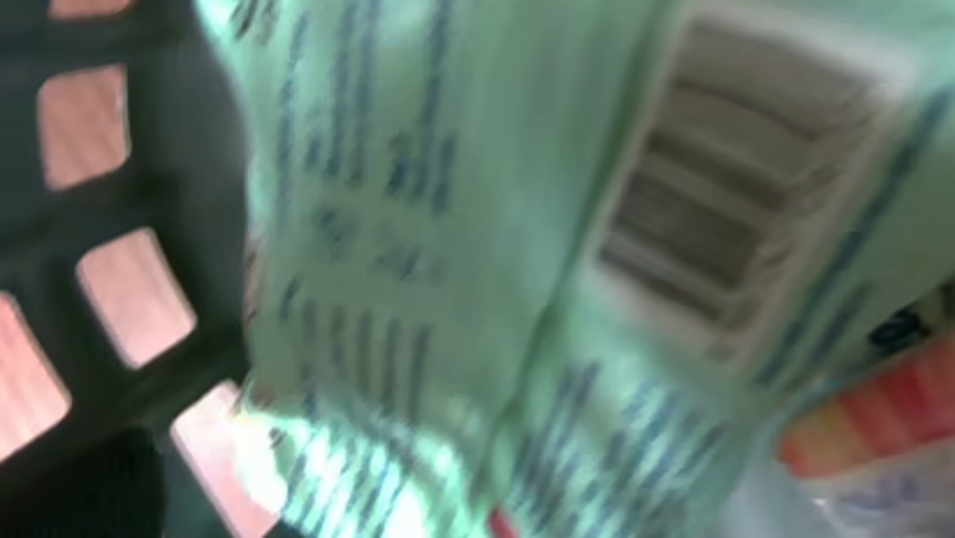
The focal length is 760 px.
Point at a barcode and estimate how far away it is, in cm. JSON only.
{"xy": [740, 172], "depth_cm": 5.7}
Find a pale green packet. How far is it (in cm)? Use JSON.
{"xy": [673, 63], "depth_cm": 5.5}
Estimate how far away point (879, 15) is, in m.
0.051
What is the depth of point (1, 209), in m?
0.099
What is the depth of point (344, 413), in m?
0.092
